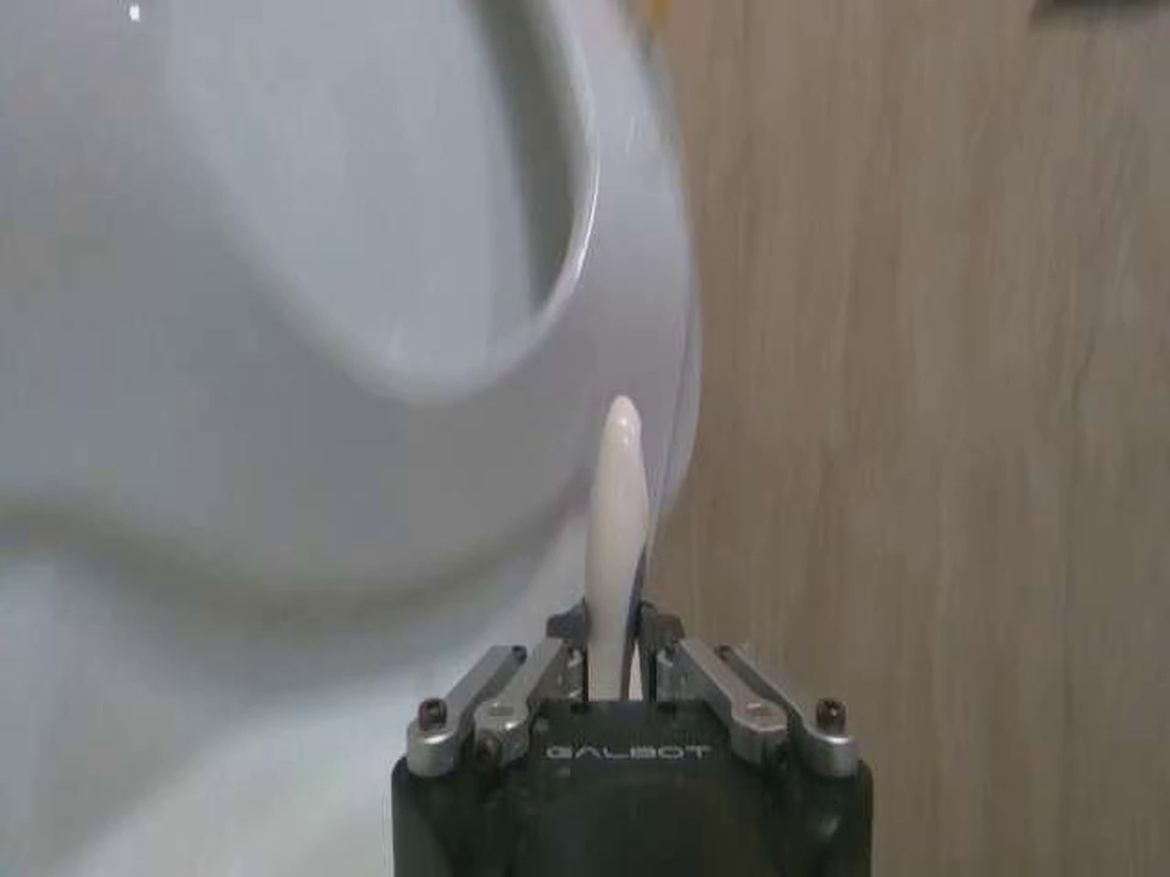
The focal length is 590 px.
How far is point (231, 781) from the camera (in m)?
0.215
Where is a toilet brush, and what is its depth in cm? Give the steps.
Position in the image: (618, 521)
Endpoints: (588, 545), (646, 549)
Size in pixels = √((646 − 588)² + (549 − 545)²) = 58 px
Real size ≈ 1.9 cm
Distance = focal length × real size ÷ size in pixels = 590 × 1.9 ÷ 58 = 19.3 cm
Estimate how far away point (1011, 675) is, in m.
0.515
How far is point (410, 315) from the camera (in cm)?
30.8
